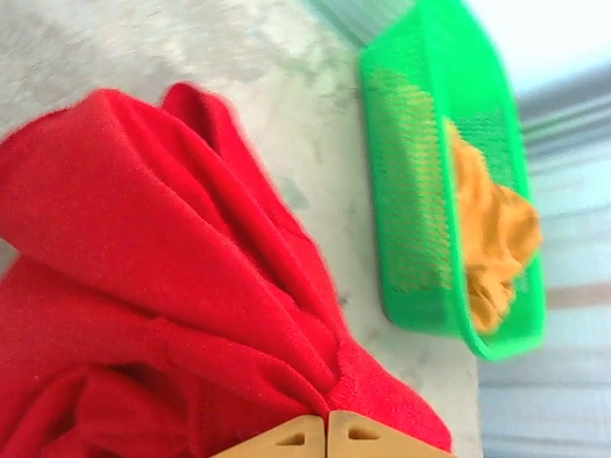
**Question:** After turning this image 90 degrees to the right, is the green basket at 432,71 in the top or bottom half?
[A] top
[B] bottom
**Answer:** [B] bottom

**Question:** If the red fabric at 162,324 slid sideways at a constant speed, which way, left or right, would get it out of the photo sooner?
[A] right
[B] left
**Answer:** [B] left

